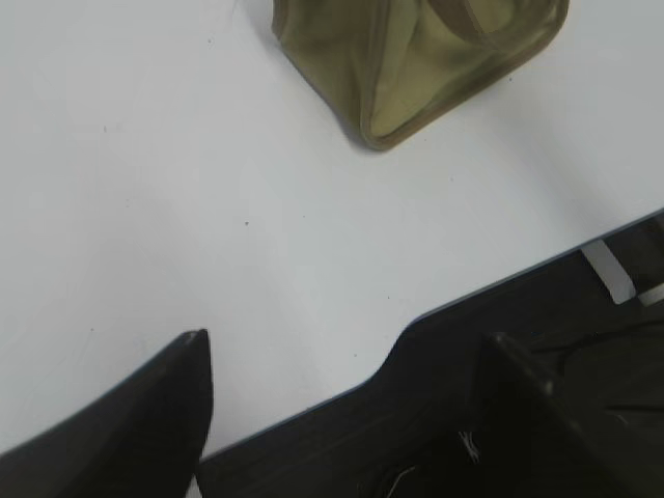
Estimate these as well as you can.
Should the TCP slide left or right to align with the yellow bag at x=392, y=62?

right

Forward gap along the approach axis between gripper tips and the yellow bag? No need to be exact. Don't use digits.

twenty-seven centimetres

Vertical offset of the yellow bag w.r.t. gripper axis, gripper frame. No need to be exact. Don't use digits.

five centimetres up

